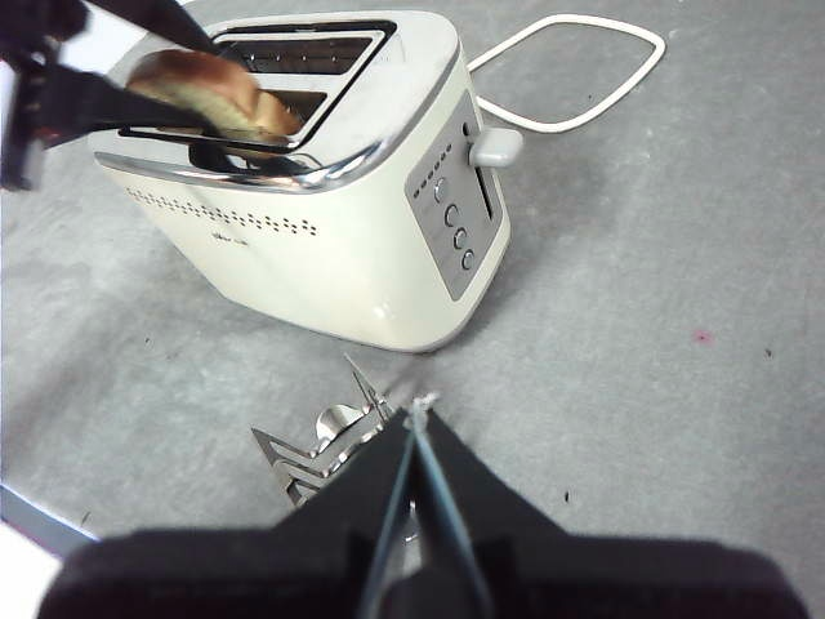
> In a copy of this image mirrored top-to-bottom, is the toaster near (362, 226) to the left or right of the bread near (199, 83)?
right
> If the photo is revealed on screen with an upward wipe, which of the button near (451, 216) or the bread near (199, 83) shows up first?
the button
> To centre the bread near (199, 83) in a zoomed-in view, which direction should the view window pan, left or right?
left
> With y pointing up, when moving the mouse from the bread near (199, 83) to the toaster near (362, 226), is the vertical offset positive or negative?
negative
